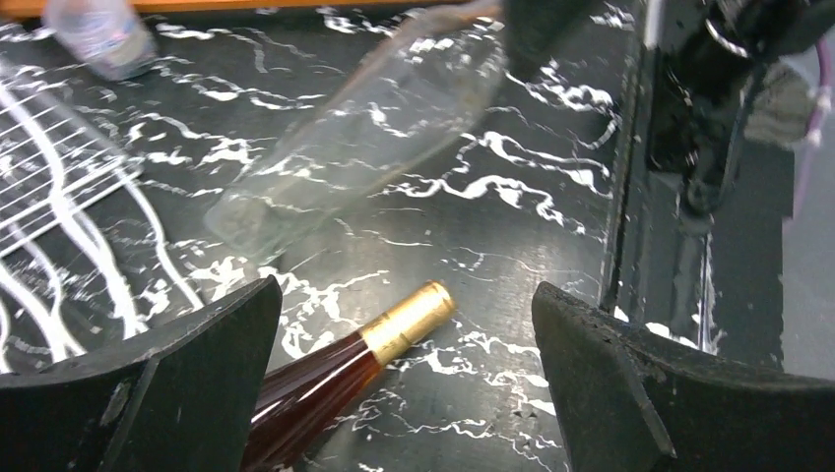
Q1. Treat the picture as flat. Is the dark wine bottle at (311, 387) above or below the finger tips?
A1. Below.

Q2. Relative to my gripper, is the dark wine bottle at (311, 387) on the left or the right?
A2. Left.

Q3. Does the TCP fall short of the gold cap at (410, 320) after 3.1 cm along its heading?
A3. Yes.

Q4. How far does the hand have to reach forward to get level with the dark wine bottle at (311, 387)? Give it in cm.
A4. Approx. 1 cm.

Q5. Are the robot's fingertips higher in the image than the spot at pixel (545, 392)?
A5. Yes.

